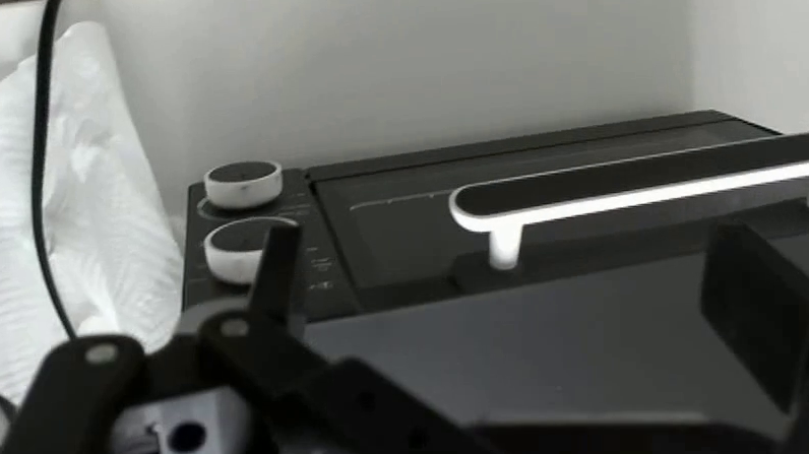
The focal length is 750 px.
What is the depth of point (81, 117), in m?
0.434
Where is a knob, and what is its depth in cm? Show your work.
Pixel: (244, 183)
Opposite edges: (204, 185), (282, 185)
Apparent span = 282 - 204 = 78 px
Actual span ≈ 4.2 cm
Distance from the camera = focal length · actual span / apparent span = 750 · 4.2 / 78 = 40.4 cm
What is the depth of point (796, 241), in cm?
32.9
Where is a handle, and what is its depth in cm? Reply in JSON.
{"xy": [502, 205], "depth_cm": 30.8}
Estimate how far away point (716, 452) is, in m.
0.090
